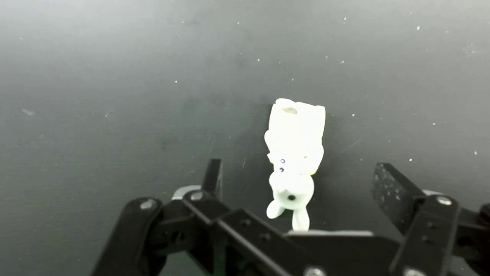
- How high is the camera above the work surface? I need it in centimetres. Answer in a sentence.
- It's 22.0 centimetres up.
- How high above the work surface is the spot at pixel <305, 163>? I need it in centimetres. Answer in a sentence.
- It's 2.1 centimetres up.
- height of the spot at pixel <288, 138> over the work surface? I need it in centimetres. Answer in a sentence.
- Its height is 1.6 centimetres.
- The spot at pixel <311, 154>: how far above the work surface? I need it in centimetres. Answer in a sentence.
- It's 2.0 centimetres up.
